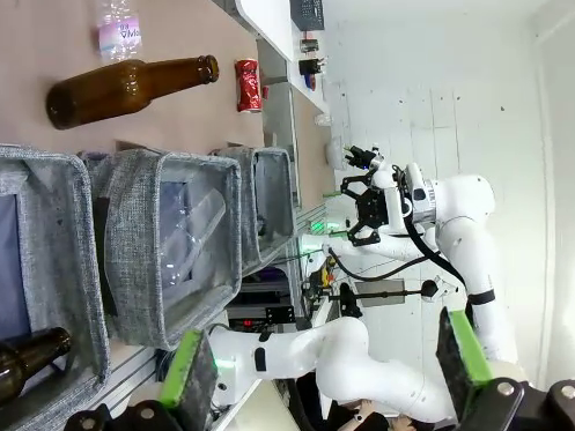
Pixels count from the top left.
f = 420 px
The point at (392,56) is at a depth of 11 feet.
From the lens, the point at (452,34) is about 10 feet away.
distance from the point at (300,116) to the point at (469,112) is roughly 6 feet
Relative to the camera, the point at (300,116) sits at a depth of 7 feet.
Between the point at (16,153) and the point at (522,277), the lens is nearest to the point at (16,153).
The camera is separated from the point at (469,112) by 11 feet.
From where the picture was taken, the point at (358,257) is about 7 feet away.
